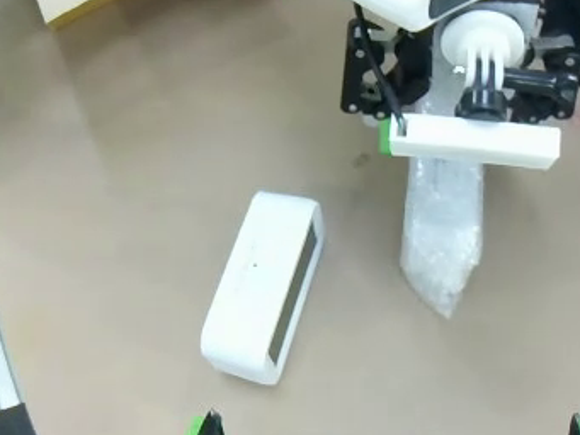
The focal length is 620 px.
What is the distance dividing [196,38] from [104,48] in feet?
0.35

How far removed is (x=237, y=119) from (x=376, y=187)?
0.15m

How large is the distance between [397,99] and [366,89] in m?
0.02

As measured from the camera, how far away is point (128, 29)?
66.9 centimetres

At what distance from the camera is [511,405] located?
0.43 meters

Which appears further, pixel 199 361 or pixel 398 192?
pixel 398 192

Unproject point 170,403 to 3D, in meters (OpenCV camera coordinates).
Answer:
(-0.095, 0.143, 0.462)

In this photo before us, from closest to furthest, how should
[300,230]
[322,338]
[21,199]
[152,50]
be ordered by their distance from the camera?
[300,230] → [322,338] → [21,199] → [152,50]

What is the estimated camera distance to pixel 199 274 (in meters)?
0.51

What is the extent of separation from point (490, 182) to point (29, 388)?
1.439 ft

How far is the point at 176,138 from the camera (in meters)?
0.58

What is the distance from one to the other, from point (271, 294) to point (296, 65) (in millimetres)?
284

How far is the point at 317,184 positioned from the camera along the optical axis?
54.5cm

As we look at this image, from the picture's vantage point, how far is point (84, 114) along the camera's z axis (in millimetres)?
614

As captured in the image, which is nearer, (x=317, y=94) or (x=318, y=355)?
(x=318, y=355)

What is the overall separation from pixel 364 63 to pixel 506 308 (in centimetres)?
23.5

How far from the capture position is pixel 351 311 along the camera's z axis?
1.589 ft

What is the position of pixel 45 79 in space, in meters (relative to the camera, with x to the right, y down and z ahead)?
(-0.276, -0.156, 0.647)

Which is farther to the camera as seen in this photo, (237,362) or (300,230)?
(300,230)

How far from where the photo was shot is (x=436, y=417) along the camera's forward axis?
43.6 centimetres

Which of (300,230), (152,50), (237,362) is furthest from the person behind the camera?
(152,50)

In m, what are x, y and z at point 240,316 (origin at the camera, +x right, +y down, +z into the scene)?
(-0.034, 0.067, 0.415)

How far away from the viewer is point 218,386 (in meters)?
0.47
